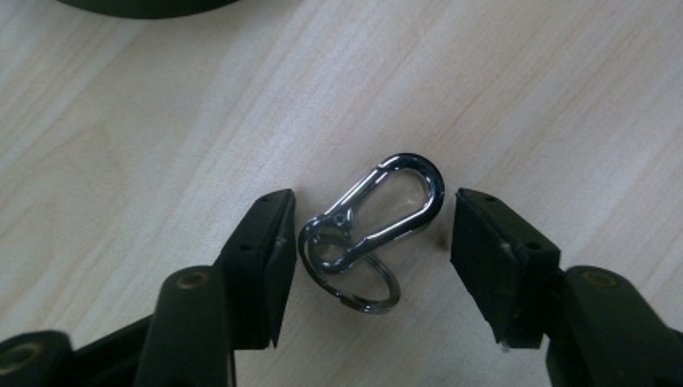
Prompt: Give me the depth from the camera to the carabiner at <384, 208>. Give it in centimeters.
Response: Maybe 11.2 cm.

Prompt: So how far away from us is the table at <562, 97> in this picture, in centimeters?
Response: Somewhere near 11.1 cm.

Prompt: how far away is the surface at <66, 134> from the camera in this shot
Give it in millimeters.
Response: 110 mm, roughly.

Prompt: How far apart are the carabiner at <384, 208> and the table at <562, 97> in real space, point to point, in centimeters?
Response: About 6.8 cm, straight-line.

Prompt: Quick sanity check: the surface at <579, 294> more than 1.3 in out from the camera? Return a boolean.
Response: true

